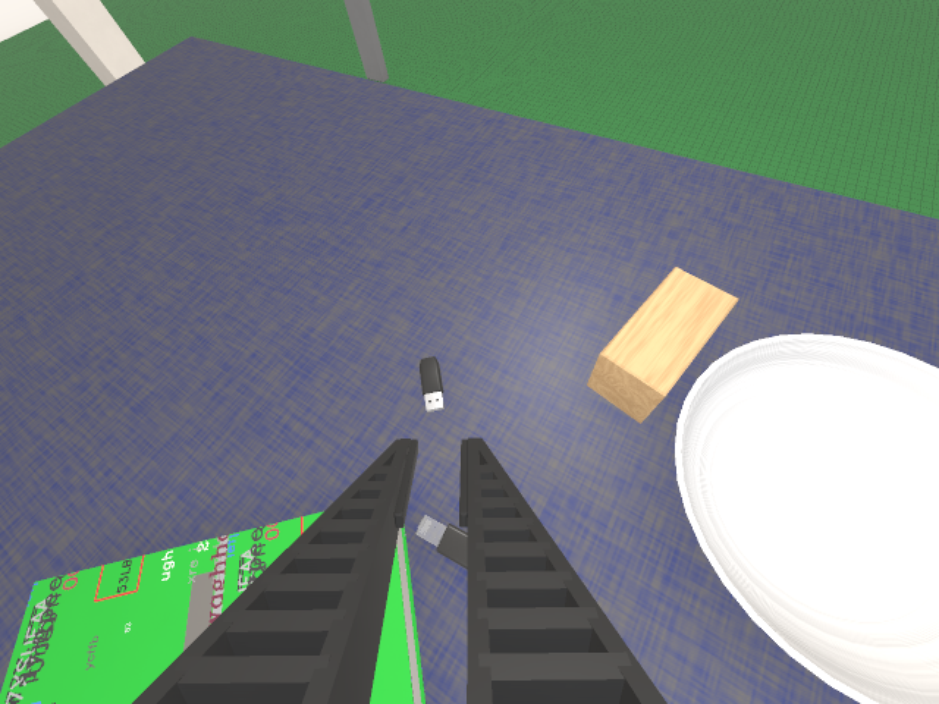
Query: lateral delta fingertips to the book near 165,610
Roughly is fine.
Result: 15 cm to the left, roughly.
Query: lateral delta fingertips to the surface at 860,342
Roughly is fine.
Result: 23 cm to the right, roughly.
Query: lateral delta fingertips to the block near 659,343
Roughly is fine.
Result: 12 cm to the right, roughly.
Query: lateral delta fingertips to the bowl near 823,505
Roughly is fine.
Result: 21 cm to the right, roughly.
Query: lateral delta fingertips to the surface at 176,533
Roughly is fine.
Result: 18 cm to the left, roughly.
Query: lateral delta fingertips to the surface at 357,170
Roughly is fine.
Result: 11 cm to the left, roughly.
